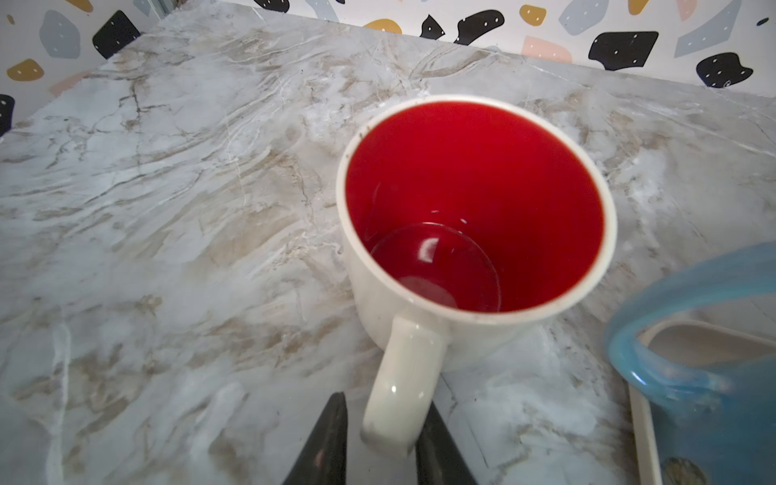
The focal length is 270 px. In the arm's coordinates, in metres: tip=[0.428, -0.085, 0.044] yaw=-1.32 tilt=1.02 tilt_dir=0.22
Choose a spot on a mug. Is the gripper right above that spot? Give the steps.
Mug: at (462, 255)
Where the gripper would land: (383, 406)
Gap right in the picture: about 0.043 m
Gap up in the picture: about 0.068 m
Picture right, in the arm's axes = (cos(yaw), sin(yaw)) = (cos(-1.32), sin(-1.32)) = (0.248, -0.969)
Picture up, in the arm's axes = (-sin(yaw), cos(yaw)) = (0.969, 0.248)
Move = gap right * picture right + gap up * picture up = 0.043 * (0.248, -0.969) + 0.068 * (0.969, 0.248) = (0.077, -0.025) m
Goal = tip + move = (0.428, -0.085) + (0.077, -0.025) = (0.505, -0.110) m
Distance to move = sqrt(0.077^2 + (-0.025)^2) = 0.081 m
Lined up (within 0.02 m)? 0.081 >= 0.02, so no
